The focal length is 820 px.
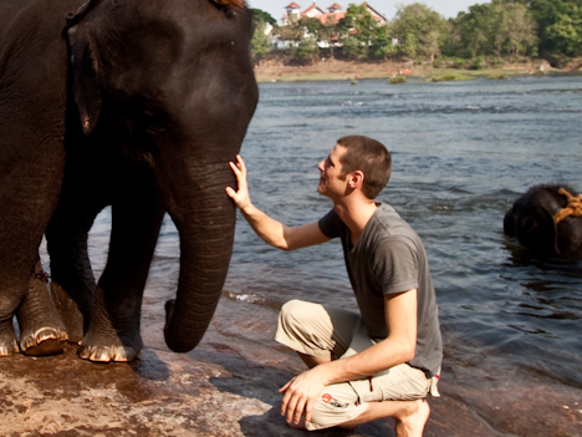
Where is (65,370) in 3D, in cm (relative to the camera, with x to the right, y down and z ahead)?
(-124, 84, 446)

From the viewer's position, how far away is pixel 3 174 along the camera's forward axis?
433cm

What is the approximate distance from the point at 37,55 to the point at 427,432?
107 inches

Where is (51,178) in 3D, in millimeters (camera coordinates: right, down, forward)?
(-1272, -211, 4286)

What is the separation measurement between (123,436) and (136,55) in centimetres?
168

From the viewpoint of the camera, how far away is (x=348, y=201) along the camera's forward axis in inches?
142

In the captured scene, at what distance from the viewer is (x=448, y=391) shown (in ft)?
15.7

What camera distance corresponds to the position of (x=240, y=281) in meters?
7.55

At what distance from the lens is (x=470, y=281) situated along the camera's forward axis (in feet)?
26.1

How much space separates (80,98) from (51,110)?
0.38 m

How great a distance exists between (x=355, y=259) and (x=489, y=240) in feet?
21.5

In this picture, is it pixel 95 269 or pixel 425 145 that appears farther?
pixel 425 145

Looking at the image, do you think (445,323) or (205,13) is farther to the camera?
(445,323)

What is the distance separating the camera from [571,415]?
4.61 metres

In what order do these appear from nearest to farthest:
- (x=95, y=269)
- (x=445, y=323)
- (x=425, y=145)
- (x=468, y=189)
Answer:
1. (x=445, y=323)
2. (x=95, y=269)
3. (x=468, y=189)
4. (x=425, y=145)

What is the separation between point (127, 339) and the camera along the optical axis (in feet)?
15.4

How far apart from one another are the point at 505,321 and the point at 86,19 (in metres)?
4.27

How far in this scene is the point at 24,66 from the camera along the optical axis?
14.0 feet

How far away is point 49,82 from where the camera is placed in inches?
162

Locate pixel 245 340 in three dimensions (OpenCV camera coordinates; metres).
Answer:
(-0.31, 0.82, 5.56)

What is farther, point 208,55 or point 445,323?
point 445,323

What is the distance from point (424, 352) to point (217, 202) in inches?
44.5

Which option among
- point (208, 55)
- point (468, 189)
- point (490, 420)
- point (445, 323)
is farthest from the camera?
point (468, 189)
